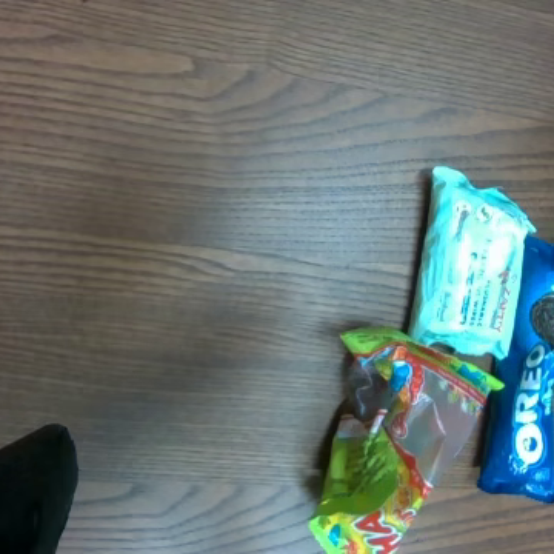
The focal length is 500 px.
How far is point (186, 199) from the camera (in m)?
0.329
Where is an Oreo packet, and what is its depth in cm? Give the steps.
Pixel: (519, 454)
Opposite edges: (518, 492), (553, 245)
Apparent size = sqrt((553 - 518)**2 + (492 - 245)**2) = 249 px
True size ~ 17.8 cm
Depth = focal length * true size / apparent size = 500 * 17.8 / 249 = 35.7 cm
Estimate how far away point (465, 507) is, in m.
0.383
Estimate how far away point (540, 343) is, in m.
0.348
